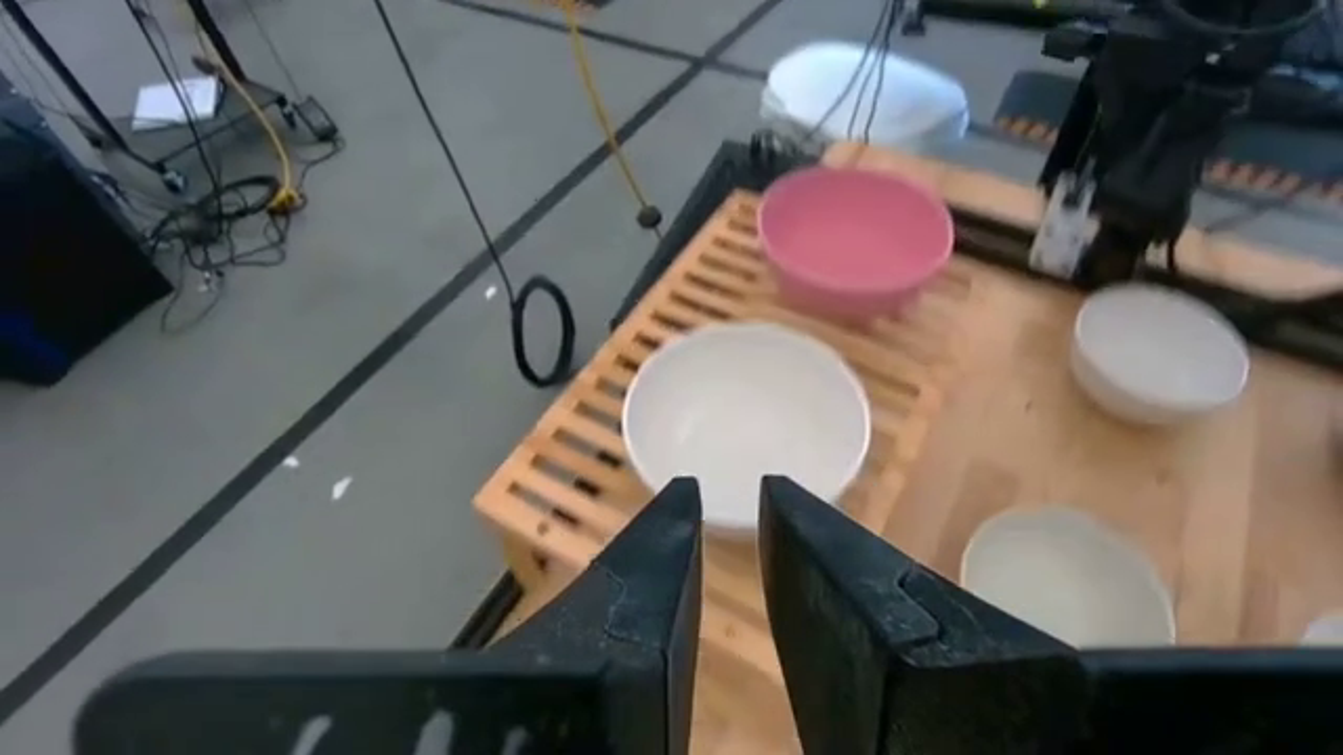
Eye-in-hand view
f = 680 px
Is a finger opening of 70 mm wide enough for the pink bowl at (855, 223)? no
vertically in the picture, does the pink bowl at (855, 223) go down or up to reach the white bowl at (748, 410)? down
